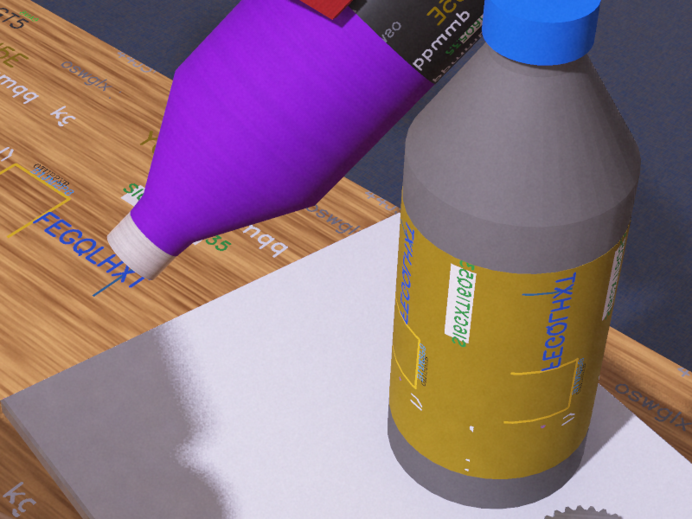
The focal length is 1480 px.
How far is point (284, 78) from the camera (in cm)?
62.7
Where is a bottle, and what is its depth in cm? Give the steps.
Position in the image: (509, 260)
Edge pixels: (399, 244), (622, 260)
Size in the image = √((622 − 399)² + (260 − 244)²) = 224 px
Real size ≈ 6.5 cm
Distance from the camera = focal length × real size ÷ size in the image = 1480 × 6.5 ÷ 224 = 42.9 cm
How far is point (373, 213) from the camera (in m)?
1.015
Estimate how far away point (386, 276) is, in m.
0.558
